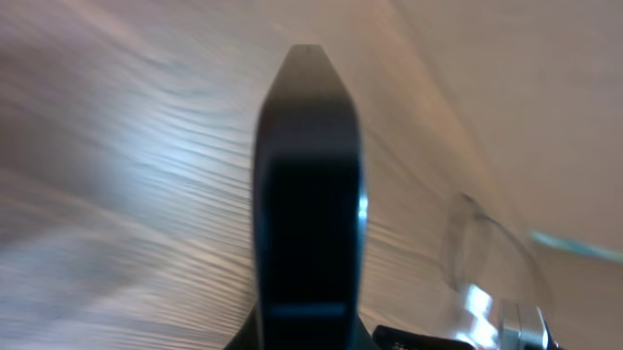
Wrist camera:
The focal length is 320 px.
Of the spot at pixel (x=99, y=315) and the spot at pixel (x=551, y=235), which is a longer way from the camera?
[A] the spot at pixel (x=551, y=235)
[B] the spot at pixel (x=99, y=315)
A
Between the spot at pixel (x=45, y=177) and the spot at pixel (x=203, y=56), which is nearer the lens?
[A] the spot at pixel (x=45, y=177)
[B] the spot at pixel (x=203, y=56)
A
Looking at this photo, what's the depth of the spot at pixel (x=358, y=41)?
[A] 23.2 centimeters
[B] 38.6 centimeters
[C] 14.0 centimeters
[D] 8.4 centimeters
B
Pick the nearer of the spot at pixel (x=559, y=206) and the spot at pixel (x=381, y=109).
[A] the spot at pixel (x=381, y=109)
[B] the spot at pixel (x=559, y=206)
A
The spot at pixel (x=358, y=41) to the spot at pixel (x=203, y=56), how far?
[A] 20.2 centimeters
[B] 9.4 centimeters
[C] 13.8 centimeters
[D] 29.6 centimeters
A
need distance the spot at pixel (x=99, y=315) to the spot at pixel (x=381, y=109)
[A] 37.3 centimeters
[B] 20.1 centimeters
A
